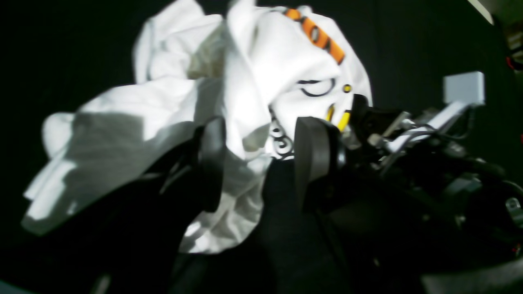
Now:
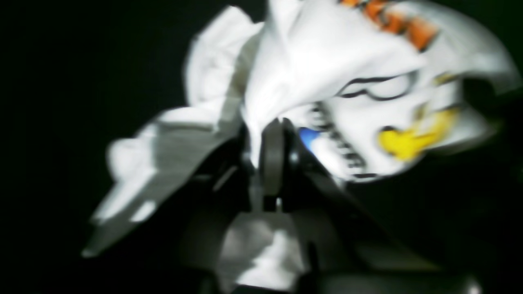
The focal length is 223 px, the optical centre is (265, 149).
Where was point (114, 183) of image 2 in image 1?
[47, 160]
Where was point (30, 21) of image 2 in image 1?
out of view
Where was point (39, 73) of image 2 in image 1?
out of view
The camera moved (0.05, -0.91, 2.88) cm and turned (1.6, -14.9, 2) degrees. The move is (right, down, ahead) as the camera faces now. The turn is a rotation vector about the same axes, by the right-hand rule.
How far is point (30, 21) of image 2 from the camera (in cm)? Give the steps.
Same point in image 1: out of view, so can't triangulate
Depth by eye: about 19.9 cm
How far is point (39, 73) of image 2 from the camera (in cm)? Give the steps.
Same point in image 1: out of view, so can't triangulate
Depth by eye: about 18.9 cm
